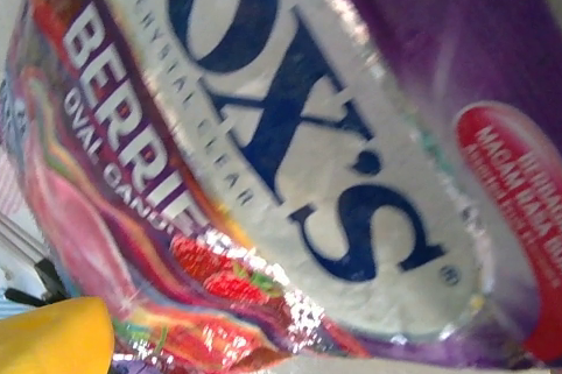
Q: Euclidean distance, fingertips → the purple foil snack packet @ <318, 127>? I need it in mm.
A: 49 millimeters.
